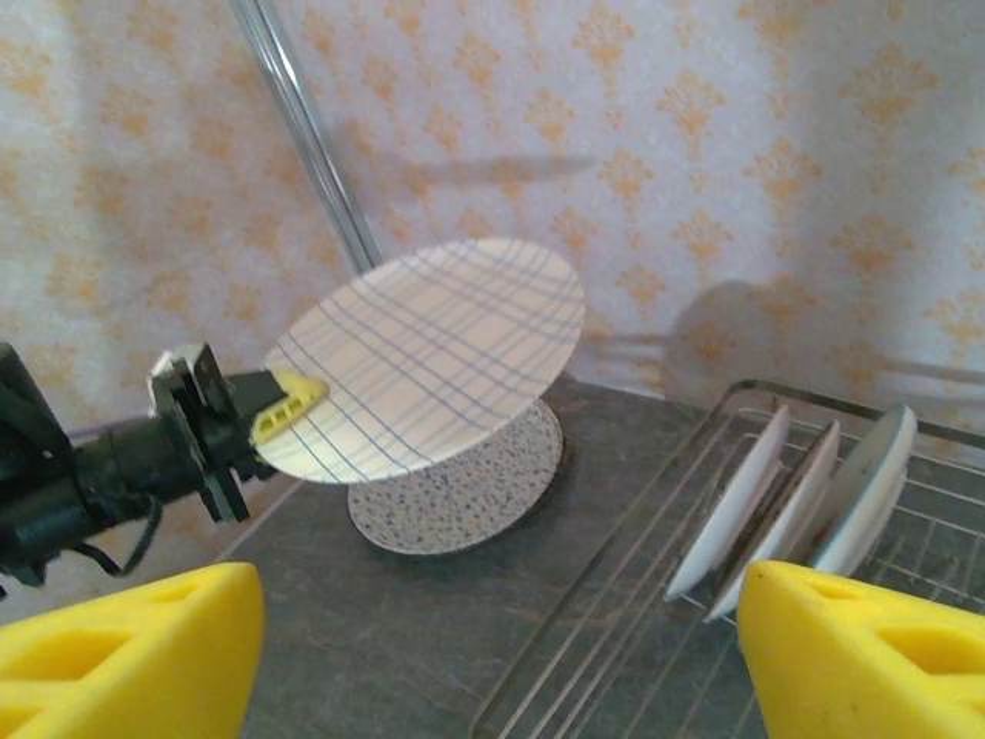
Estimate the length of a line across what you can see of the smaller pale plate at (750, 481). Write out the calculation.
Actual size ≈ 14.8 cm
Edge pixels: (681, 595), (789, 418)
Apparent size = √((789 − 681)² + (595 − 418)²) = 207 px
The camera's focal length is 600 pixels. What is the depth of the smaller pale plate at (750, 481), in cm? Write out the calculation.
Distance from the camera = focal length × actual size ÷ apparent size = 600 × 14.8 ÷ 207 = 42.9 cm
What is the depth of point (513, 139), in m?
0.631
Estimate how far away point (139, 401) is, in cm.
69.2
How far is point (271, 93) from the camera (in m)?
0.751
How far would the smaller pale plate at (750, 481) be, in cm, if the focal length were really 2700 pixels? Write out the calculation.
Distance from the camera = focal length × actual size ÷ apparent size = 2700 × 14.8 ÷ 207 = 193.0 cm
